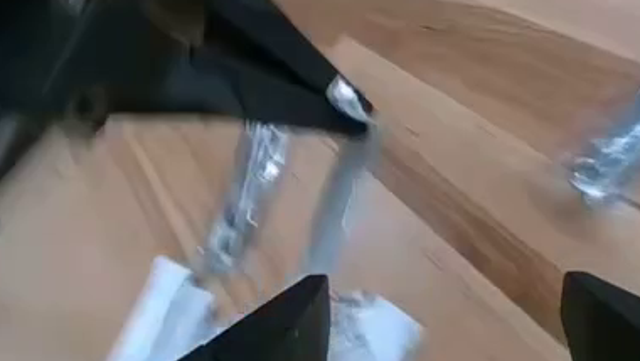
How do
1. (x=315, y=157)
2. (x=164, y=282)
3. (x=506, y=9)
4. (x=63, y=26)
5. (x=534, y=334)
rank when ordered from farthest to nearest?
(x=164, y=282) > (x=315, y=157) > (x=506, y=9) > (x=534, y=334) > (x=63, y=26)

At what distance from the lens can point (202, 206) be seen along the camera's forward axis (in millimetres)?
291

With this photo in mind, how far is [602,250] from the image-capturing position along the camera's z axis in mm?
148

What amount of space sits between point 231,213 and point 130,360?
8.1 cm

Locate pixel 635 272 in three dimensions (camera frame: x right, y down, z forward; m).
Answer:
(0.087, 0.025, 0.139)

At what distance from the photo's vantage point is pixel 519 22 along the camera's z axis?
214 millimetres

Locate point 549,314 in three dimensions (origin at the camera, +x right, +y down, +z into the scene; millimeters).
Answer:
(66, 39, 149)

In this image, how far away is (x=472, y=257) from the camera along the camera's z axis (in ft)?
0.57

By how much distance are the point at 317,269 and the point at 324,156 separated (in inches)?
2.20

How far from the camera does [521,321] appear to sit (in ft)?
0.51

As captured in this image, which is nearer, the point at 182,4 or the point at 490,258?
the point at 182,4

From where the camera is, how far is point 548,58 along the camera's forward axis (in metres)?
0.20

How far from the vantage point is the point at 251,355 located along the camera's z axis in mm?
72

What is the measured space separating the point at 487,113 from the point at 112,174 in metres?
0.26

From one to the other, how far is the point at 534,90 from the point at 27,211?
37.7 cm

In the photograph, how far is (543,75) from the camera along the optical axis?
19.3 cm

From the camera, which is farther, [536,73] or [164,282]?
[164,282]

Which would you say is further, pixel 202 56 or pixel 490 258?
pixel 490 258

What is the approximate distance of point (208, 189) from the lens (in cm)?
29.5

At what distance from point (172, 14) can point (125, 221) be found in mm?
212

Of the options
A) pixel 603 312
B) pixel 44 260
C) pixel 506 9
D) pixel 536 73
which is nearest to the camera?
pixel 603 312

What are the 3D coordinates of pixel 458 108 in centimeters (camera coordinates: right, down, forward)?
(5.5, -2.8, 21.2)
